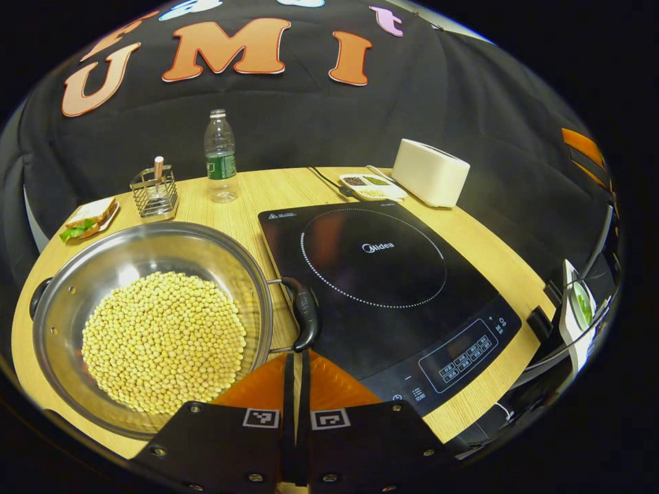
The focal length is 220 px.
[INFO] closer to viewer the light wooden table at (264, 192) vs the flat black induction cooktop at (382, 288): flat black induction cooktop
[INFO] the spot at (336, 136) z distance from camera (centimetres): 69.8
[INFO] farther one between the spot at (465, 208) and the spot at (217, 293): spot at (465, 208)
